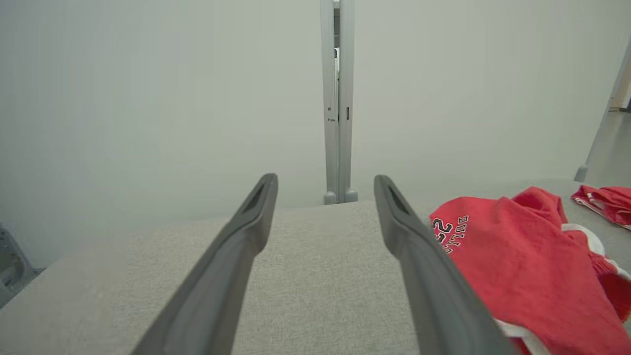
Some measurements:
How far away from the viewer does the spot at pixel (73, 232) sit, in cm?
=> 69.7
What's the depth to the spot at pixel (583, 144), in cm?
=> 84.7
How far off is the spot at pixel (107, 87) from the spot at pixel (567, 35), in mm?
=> 1287
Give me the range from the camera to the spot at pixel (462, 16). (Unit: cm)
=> 61.7
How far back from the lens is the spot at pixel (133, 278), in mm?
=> 304
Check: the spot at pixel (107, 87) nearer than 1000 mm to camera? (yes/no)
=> Yes
